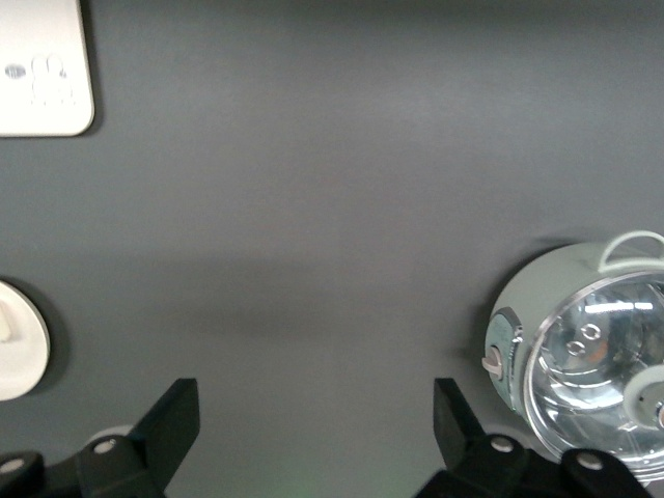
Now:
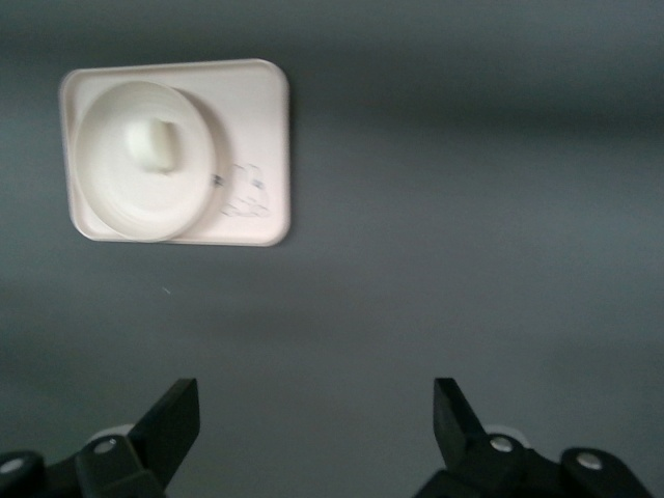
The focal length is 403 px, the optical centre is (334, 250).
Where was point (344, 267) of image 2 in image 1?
[153, 154]
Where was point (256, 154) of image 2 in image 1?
[56, 43]
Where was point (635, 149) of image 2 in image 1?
[393, 32]
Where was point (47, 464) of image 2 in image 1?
on the gripper
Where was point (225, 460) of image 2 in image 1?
[67, 350]
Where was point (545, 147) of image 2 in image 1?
[318, 31]
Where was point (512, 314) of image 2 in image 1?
[303, 191]
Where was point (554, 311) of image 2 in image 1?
[339, 186]
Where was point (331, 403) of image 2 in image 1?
[156, 286]
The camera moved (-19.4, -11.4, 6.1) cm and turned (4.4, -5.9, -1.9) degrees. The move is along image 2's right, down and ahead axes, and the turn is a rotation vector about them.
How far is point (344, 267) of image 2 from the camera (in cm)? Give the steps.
In image 1: (153, 154)
Lens distortion: small
With the camera's turn undone = (153, 154) rotated by (-4.4, 5.9, 1.9) degrees = (206, 184)
Shift in x = 206 − 344 = -138 px
Pixels from centre = 206 − 334 = -128 px
Depth = (focal length × move right − pixels from centre × move ahead) / shift = (403 × (-19.4) − (-128) × 6.1) / (-138) = (-7818.2 − (-780.8)) / (-138) = -7037.4 / (-138) = 51.0 cm
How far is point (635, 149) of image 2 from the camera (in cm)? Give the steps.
In image 1: (393, 32)
Lens distortion: small
With the camera's turn undone = (393, 32) rotated by (-4.4, 5.9, 1.9) degrees = (440, 69)
Shift in x = 440 − 635 = -195 px
Pixels from centre = 440 − 334 = 106 px
Depth = (focal length × move right − pixels from centre × move ahead) / shift = (403 × (-19.4) − 106 × 6.1) / (-195) = (-7818.2 − 646.6) / (-195) = -8464.8 / (-195) = 43.4 cm
